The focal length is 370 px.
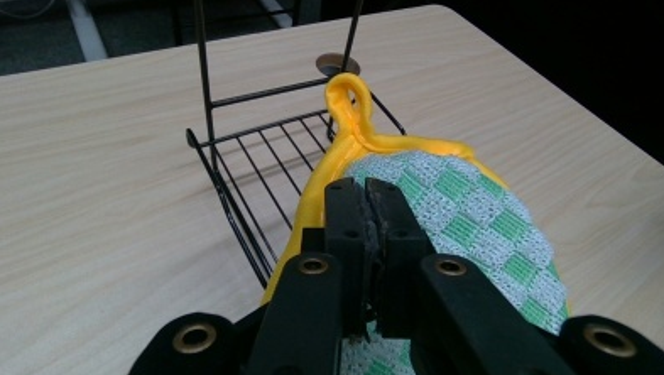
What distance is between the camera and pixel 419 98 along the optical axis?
0.389 meters

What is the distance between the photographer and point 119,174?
0.268 m

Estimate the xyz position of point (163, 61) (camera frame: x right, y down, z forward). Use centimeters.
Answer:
(-16.4, -12.2, 35.3)

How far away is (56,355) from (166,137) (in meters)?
0.167

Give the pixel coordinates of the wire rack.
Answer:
[257,166]

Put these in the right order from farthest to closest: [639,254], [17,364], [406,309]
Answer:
[639,254] > [17,364] > [406,309]

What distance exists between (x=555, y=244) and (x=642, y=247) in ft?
0.289

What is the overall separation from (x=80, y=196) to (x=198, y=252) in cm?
9.4

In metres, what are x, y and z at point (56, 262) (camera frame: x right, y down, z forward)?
(-0.170, 0.047, 0.222)

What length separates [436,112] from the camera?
0.381m

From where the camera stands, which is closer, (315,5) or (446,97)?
(446,97)

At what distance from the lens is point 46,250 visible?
22.6cm

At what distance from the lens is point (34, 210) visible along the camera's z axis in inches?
9.46

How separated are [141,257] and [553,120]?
1.406 ft

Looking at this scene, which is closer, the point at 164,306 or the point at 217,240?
the point at 164,306

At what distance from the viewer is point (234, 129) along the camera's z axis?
1.038ft

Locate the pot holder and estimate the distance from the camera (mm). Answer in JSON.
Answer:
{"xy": [468, 208], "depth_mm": 122}

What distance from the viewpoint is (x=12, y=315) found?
20.1 centimetres

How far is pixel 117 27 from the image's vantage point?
1.359m
